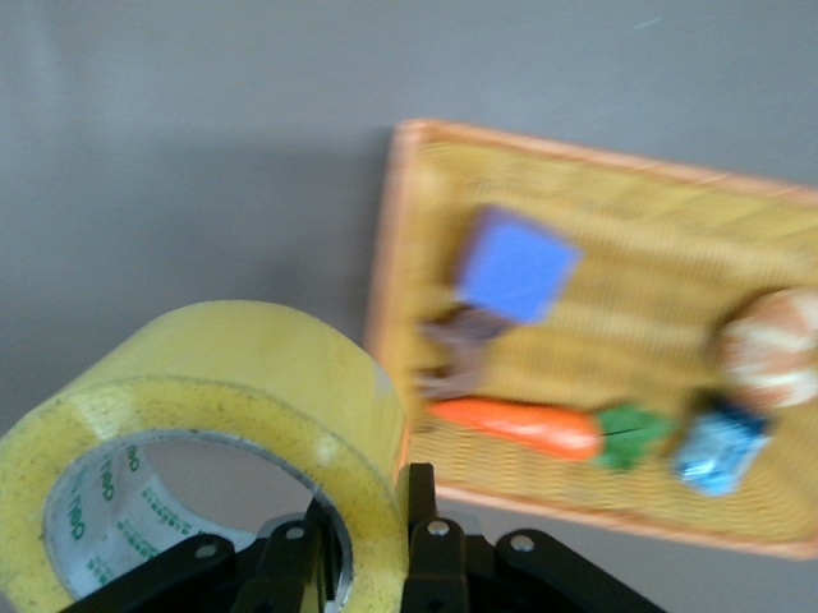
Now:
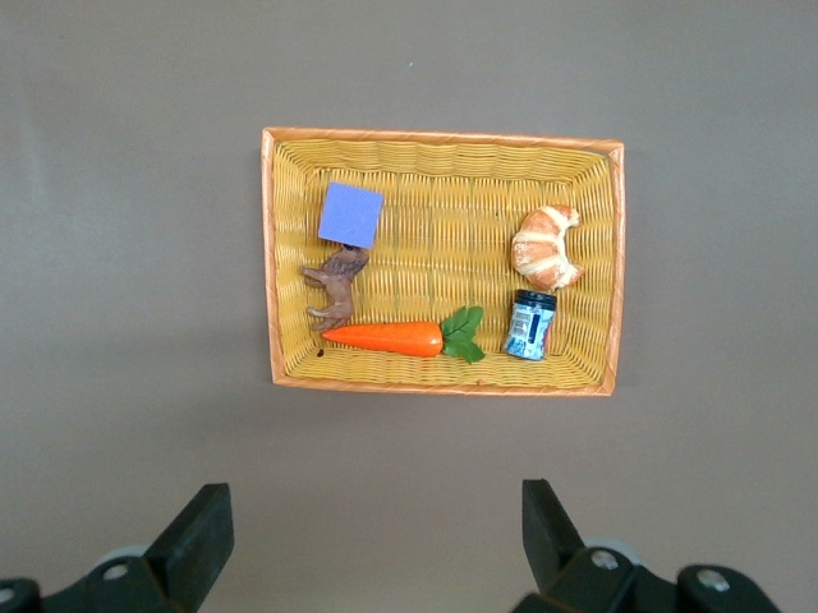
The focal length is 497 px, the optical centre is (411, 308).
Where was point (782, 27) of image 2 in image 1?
out of view
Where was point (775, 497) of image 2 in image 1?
out of view
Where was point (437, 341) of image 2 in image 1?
[585, 444]
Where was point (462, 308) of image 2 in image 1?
[632, 398]
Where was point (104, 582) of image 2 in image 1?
on the gripper
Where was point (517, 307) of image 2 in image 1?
[714, 419]
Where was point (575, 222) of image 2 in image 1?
out of view
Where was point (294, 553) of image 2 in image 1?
out of view
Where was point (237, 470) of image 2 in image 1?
hidden
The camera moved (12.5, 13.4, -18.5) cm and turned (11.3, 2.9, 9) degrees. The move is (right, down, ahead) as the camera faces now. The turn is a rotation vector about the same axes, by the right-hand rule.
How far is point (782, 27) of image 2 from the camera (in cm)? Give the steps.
Same point in image 1: out of view, so can't triangulate
Depth: about 58.5 cm
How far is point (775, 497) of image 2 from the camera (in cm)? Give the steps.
Same point in image 1: out of view, so can't triangulate
Depth: about 65.2 cm
